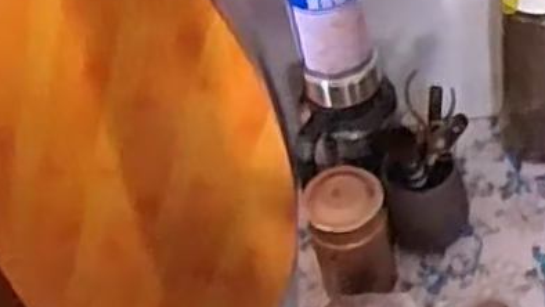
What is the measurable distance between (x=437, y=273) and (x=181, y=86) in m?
0.279

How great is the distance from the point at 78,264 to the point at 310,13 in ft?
1.295

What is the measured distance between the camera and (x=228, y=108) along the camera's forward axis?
845mm

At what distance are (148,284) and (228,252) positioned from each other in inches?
3.55

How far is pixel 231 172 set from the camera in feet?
2.940

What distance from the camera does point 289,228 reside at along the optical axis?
0.981 metres

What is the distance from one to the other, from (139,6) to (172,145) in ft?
0.500

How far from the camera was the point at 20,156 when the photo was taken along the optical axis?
2.937ft

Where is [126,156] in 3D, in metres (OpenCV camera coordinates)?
(-0.132, 0.002, 0.887)

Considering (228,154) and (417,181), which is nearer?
(417,181)

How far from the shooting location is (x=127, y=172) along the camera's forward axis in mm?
900

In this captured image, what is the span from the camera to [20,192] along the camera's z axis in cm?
92.7

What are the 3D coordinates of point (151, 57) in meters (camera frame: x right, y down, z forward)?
(-0.101, -0.082, 0.806)

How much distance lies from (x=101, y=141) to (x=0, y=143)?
90mm

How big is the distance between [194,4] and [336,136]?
17.6cm

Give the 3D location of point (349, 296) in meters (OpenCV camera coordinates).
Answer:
(0.064, 0.117, 0.778)

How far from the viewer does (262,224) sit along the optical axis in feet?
3.143

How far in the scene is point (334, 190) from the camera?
2.538 feet

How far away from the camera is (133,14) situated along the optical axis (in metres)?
0.778
